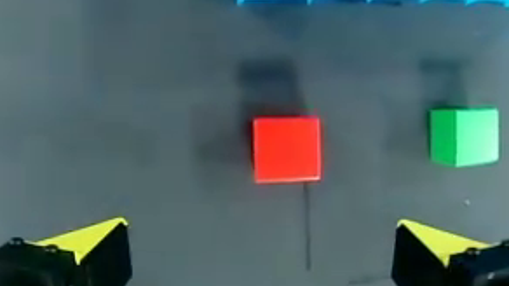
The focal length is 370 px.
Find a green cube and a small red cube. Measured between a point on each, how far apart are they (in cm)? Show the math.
Green cube: at (462, 131), depth: about 16.6 cm
Small red cube: at (285, 140), depth: about 16.4 cm
Offset across the image: about 9.2 cm
Depth offset = 16.6 - 16.4 = 0.2 cm
Distance = sqrt(offset across the image^2 + depth offset^2) = sqrt(9.2^2 + 0.2^2) = 9.2 cm
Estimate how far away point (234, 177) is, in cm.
19.0
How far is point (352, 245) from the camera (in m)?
0.19
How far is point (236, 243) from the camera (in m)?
0.19
